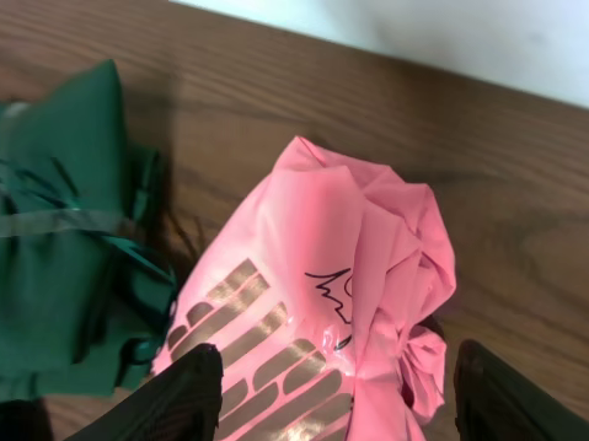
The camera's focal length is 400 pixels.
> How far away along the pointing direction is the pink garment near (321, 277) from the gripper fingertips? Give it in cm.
approx. 8.1 centimeters
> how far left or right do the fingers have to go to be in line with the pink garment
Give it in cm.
left by 0.3 centimeters
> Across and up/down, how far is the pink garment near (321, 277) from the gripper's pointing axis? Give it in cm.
left by 0.3 centimeters, down by 3.0 centimeters
